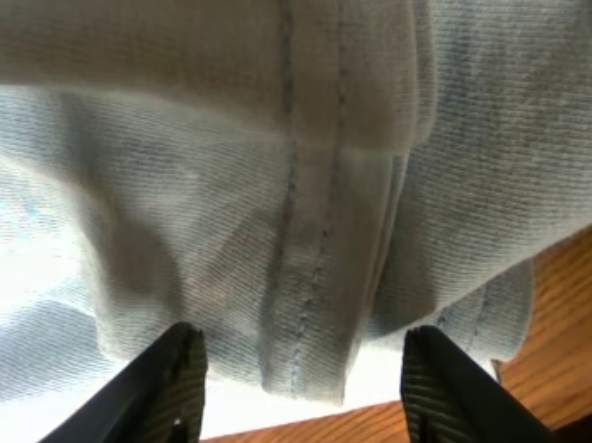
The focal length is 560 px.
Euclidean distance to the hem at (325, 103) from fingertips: 0.05 m
